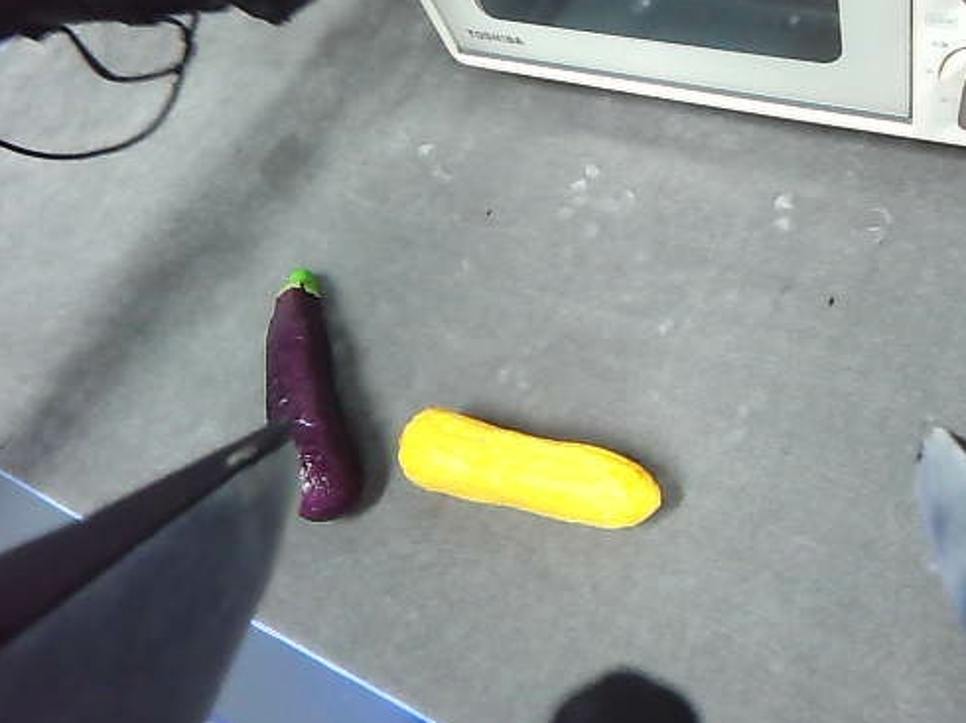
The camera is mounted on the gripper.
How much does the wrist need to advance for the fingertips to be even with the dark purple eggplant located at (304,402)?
29.0 cm
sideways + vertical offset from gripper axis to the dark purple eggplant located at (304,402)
Left 15.8 cm and down 15.7 cm
